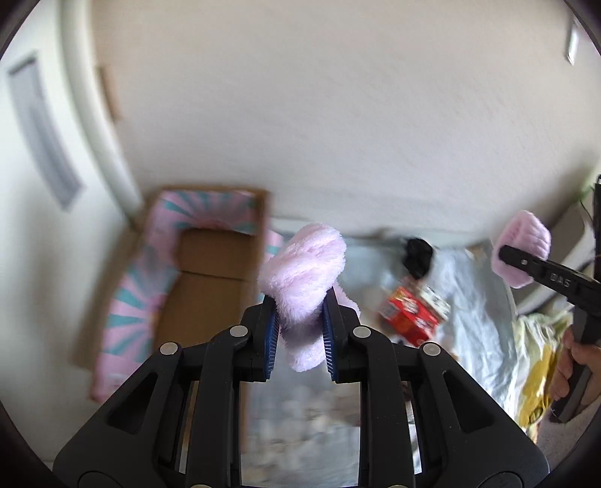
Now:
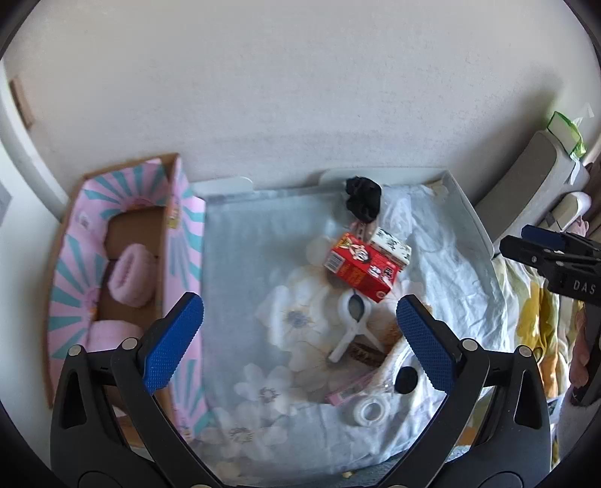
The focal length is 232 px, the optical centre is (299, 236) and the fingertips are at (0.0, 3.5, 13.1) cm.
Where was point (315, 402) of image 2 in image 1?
[350, 425]
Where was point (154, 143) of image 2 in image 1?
[248, 177]
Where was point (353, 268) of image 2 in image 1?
[404, 318]
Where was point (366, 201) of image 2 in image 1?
[420, 261]
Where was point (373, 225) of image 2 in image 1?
[420, 282]
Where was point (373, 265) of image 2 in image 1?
[419, 317]
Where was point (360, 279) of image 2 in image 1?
[408, 328]
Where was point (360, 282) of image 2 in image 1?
[407, 330]
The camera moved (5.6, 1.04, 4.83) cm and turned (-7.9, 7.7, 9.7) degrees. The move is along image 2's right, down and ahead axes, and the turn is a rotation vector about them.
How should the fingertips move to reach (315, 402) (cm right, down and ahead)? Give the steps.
Same point in image 1: (350, 425)
Lens distortion: too large to triangulate
Depth by eye ≈ 22.9 cm
Right of the camera ≈ 2.0 cm
Down from the camera ≈ 20.4 cm
Offset = (right, down, depth) - fingertips = (2.0, 20.4, 22.9) - (0.0, 3.5, 13.1) = (2.0, 16.9, 9.8) cm
Between the fingers? no
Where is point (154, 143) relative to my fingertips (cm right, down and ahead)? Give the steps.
Same point in image 1: (248, 177)
Lens distortion: too large to triangulate
Depth by eye ≈ 22.2 cm
Right of the camera ≈ -17.5 cm
Down from the camera ≈ -11.2 cm
Offset = (right, down, depth) - fingertips = (-17.5, -11.2, 22.2) - (0.0, 3.5, 13.1) = (-17.5, -14.7, 9.1) cm
Between the fingers? no
